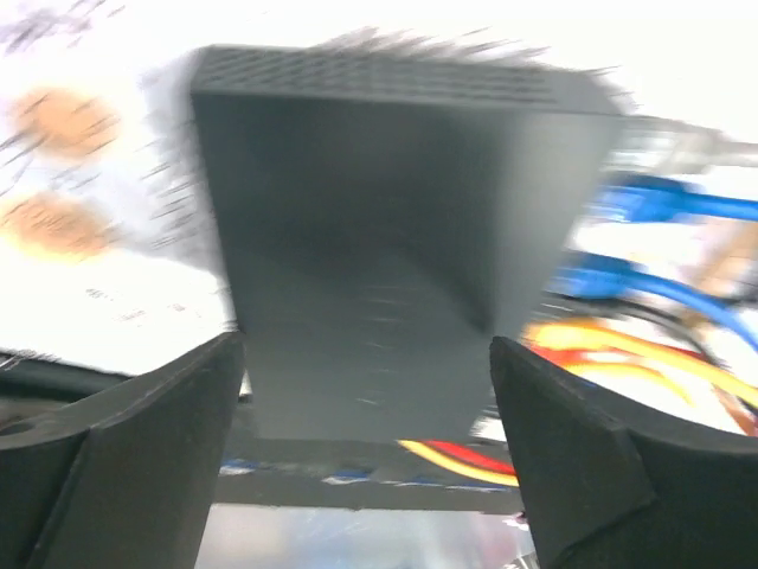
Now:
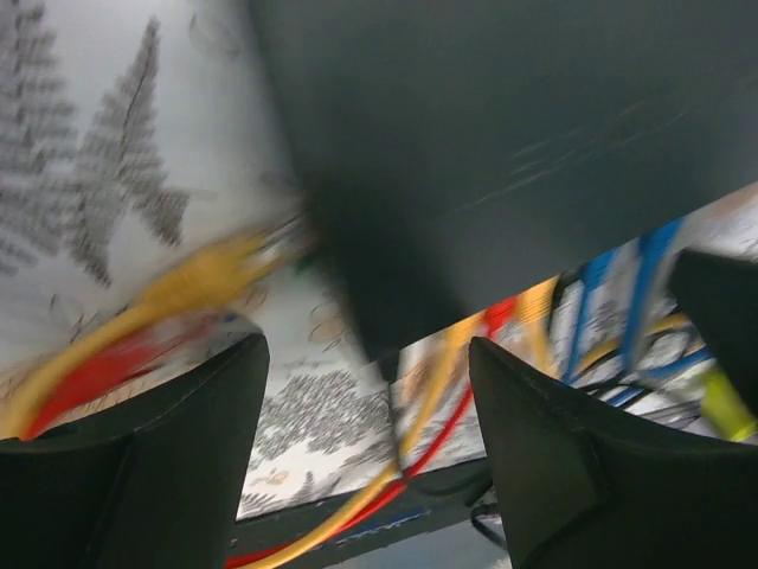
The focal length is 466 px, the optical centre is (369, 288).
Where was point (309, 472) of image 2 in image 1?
hidden
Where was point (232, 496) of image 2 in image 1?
on the gripper
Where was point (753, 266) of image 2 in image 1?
out of view
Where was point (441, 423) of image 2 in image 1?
hidden
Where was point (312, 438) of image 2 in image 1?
hidden
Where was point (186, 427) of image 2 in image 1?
on the gripper
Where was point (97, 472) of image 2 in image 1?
on the gripper
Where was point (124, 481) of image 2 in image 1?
on the gripper
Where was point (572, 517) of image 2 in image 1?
on the gripper
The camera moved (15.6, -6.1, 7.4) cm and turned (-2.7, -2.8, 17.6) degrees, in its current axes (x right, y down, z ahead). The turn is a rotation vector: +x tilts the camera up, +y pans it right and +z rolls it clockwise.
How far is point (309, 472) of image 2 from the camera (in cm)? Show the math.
In image 1: hidden, so can't triangulate
Depth by eye ≈ 23.4 cm
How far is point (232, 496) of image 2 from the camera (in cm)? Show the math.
In image 1: it moves with the camera, so can't triangulate
Depth by eye ≈ 11.5 cm
